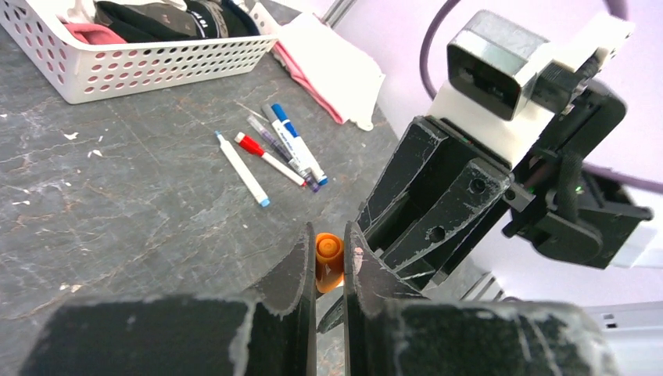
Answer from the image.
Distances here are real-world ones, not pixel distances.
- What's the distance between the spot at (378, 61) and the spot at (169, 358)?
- They're about 85.4 centimeters apart.
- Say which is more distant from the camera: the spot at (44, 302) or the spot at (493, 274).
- That would be the spot at (493, 274).
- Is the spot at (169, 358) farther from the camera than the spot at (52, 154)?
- No
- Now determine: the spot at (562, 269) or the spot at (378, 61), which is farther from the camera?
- Probably the spot at (378, 61).
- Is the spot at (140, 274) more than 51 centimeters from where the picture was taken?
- No
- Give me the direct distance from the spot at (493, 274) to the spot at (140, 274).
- roughly 66.2 centimeters
